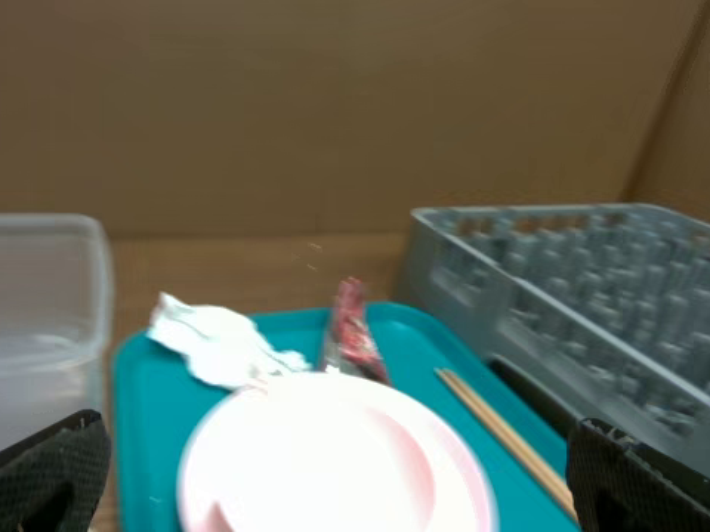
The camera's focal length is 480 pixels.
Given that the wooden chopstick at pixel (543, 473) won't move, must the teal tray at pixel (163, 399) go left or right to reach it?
right

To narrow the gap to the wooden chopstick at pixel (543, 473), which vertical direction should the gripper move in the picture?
down

